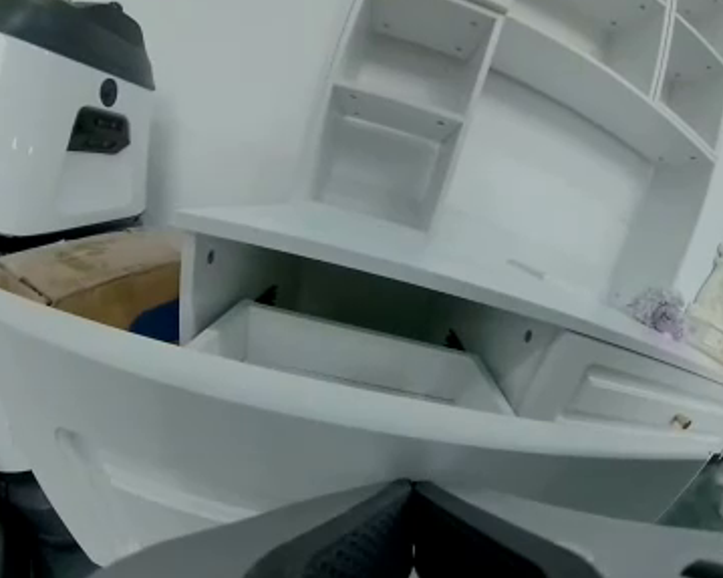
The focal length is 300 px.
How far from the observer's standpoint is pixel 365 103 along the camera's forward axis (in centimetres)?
61.8

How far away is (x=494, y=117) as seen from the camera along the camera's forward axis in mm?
752

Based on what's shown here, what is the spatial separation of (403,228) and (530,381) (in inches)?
16.60

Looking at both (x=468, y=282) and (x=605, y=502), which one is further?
(x=468, y=282)

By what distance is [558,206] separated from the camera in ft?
2.639

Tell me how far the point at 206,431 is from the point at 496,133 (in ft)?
3.037

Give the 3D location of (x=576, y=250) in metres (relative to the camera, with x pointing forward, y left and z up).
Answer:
(0.833, -0.678, 0.143)

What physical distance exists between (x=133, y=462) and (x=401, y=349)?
0.321 m

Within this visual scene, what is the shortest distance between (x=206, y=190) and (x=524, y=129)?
914 mm

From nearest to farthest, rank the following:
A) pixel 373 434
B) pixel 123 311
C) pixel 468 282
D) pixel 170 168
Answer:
pixel 373 434 → pixel 468 282 → pixel 123 311 → pixel 170 168

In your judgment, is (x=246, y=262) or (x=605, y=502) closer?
(x=605, y=502)

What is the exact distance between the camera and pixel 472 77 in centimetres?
57.5

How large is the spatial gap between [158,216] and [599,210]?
1365mm

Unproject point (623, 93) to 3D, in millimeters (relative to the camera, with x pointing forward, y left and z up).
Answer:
(514, -587, 495)

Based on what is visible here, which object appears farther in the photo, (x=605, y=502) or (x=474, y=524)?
(x=605, y=502)

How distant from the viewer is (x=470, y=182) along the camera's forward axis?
2.633 ft

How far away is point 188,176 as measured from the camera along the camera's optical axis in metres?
0.844

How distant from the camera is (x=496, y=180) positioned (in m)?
0.798

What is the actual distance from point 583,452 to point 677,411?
0.444 meters

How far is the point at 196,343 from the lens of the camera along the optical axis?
281mm

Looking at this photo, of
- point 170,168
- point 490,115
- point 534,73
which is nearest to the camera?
point 534,73

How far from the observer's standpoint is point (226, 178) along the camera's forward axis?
0.844 meters

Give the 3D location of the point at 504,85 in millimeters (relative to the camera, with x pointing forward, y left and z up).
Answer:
(723, -371, 578)
